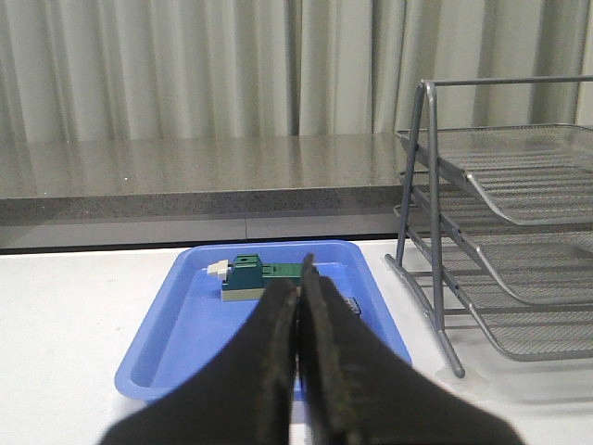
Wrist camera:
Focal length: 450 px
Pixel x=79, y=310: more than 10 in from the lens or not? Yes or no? yes
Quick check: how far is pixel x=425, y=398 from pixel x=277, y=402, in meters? 0.023 m
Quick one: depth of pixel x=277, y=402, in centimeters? 7.3 cm
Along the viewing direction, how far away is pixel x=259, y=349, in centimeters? 8.4 cm
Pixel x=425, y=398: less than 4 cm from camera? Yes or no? no
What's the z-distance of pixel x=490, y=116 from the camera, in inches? 53.0 in
